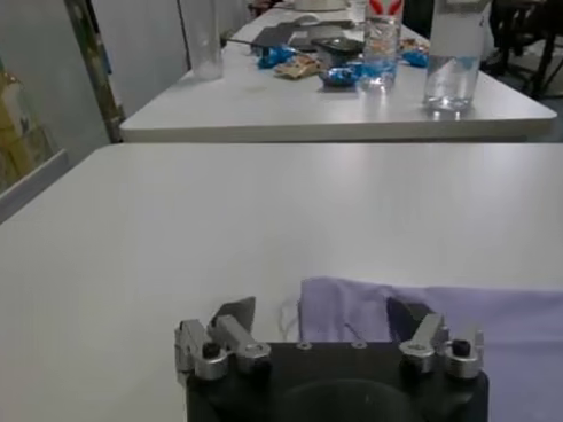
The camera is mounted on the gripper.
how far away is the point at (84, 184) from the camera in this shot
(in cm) 38.3 centimetres
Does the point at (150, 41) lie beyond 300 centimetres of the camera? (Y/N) N
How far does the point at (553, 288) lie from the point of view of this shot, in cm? 22.7 centimetres
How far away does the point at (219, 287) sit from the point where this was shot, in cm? 24.8 centimetres
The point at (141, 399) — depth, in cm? 18.6 centimetres
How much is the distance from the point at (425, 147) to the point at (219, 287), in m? 0.283 metres
